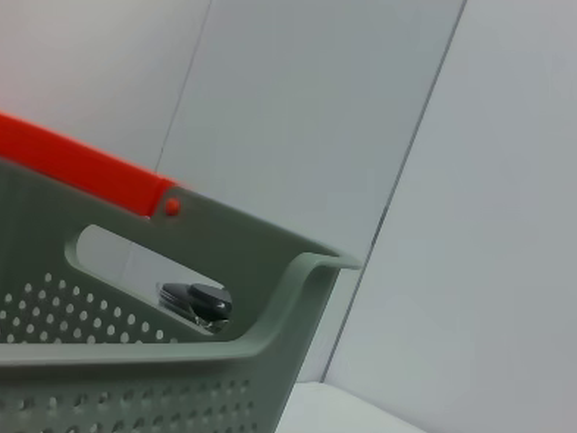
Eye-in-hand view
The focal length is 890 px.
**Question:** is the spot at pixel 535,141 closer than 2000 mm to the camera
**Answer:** Yes

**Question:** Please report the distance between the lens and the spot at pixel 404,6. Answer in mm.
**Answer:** Seen from the camera, the spot at pixel 404,6 lies at a depth of 866 mm.

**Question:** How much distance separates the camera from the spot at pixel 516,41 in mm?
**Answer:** From the viewpoint of this photo, the spot at pixel 516,41 is 925 mm away.

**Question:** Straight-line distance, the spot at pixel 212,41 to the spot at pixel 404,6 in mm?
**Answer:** As the crow flies, the spot at pixel 212,41 to the spot at pixel 404,6 is 276 mm.

